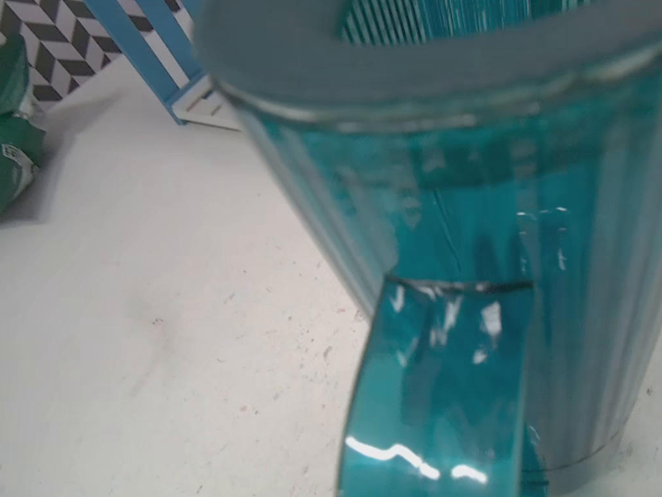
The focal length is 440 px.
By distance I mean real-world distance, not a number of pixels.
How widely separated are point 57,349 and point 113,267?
0.059 meters

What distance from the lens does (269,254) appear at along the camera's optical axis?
11.87 inches

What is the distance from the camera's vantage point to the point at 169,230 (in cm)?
35.4

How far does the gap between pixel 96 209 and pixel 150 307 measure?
0.132 meters

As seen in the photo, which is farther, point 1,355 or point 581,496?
point 1,355

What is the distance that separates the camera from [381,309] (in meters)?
0.068

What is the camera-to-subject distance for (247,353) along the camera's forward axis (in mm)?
259

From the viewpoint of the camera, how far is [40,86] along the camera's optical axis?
2.027ft

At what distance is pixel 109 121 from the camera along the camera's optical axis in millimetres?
501

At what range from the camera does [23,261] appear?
39.2 cm

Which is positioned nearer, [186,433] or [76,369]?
[186,433]

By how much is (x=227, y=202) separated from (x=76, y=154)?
0.203 m

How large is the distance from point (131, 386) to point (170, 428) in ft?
0.137

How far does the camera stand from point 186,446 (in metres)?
0.238

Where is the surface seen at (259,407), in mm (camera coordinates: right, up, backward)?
(-34, -77, -235)

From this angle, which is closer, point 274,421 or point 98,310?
point 274,421

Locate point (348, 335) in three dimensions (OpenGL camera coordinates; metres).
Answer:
(0.012, -0.045, -0.242)

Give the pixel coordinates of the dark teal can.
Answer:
[495,166]
